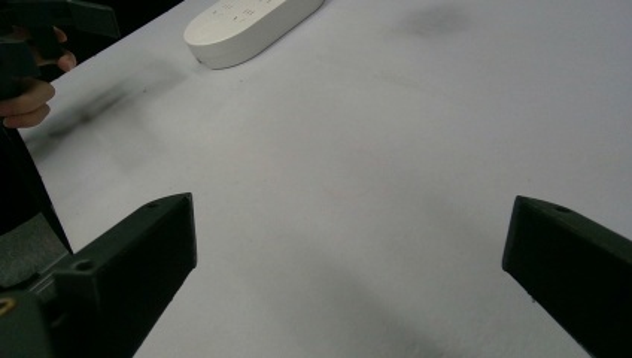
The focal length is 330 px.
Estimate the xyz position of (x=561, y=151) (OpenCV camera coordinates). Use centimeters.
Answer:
(13.8, -1.5, 18.0)

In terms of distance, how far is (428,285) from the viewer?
0.158 m

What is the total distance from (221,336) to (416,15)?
0.310m

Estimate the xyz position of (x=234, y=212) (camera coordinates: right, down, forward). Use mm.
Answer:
(-55, 23, 222)

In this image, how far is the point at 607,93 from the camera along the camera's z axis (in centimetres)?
19.4

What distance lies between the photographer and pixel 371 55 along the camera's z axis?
28.6 cm

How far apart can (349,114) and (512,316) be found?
16.5cm

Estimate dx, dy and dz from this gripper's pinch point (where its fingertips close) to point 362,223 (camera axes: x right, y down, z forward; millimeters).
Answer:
(19, 19, 77)

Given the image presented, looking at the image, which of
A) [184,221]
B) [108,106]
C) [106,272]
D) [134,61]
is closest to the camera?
[106,272]

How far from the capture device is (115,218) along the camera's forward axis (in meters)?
0.252

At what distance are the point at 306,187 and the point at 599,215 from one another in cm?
15.7

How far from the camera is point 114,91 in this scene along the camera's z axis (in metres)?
0.392

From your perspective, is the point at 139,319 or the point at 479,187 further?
the point at 479,187

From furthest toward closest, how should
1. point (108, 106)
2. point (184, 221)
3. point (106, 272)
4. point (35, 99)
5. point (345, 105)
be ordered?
point (108, 106) > point (35, 99) > point (345, 105) > point (184, 221) > point (106, 272)

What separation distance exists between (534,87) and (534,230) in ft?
0.583

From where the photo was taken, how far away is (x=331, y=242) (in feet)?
0.614

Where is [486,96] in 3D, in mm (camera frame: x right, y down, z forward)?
(117, -56, 220)

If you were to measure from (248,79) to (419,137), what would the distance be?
0.187 meters

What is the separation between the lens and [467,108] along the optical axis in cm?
21.9

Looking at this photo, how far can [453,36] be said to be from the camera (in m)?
0.270

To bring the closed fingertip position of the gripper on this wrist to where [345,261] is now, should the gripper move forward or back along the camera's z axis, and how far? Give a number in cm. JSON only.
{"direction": "forward", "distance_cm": 6.5}

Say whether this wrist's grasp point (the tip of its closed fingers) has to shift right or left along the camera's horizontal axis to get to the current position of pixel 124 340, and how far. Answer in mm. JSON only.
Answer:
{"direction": "left", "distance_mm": 47}

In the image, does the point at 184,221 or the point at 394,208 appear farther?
the point at 394,208

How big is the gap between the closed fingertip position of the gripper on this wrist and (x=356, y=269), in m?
0.075

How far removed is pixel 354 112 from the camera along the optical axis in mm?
249

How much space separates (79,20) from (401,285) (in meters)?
0.353

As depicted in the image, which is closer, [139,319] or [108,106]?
[139,319]
